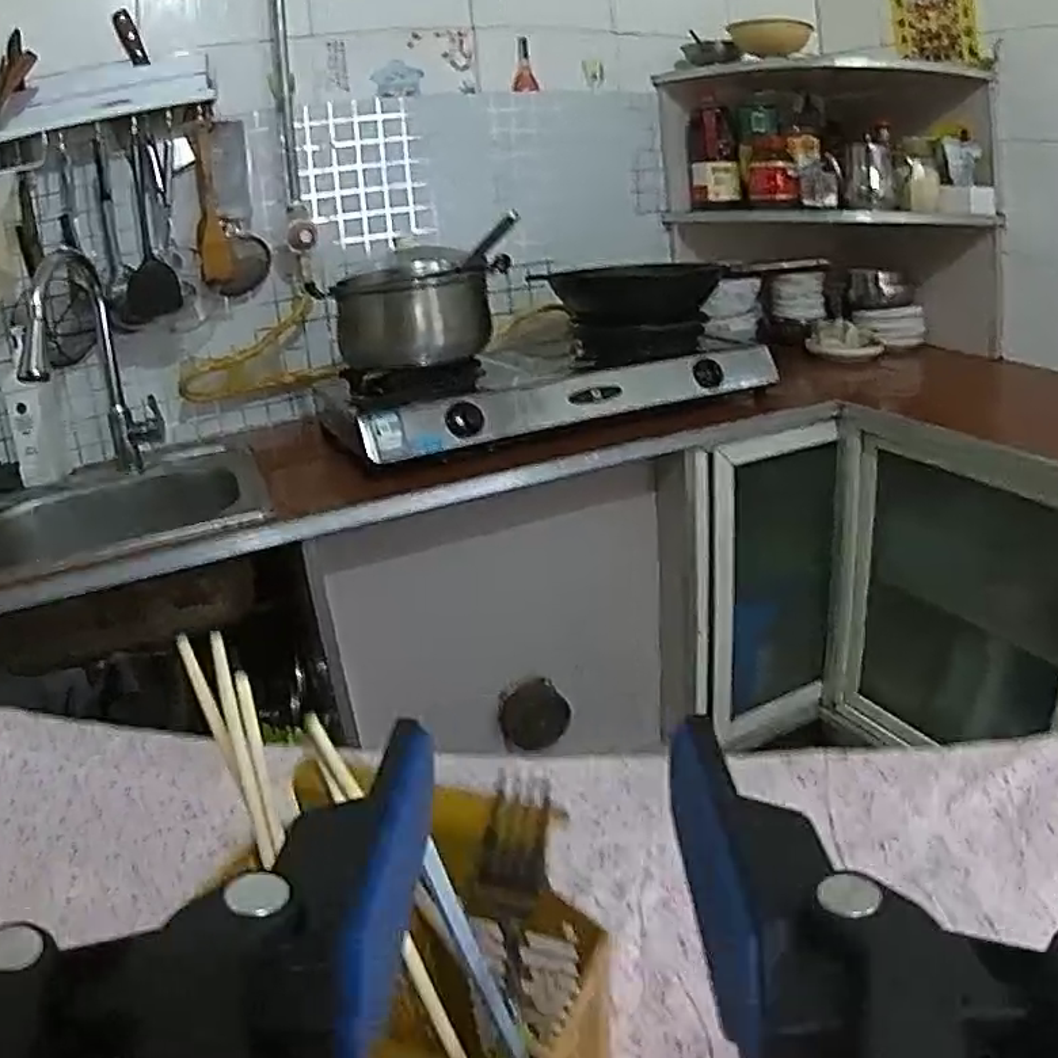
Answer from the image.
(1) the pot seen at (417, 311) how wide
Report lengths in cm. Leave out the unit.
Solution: 17
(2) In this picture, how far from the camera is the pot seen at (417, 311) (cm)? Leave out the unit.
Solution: 120
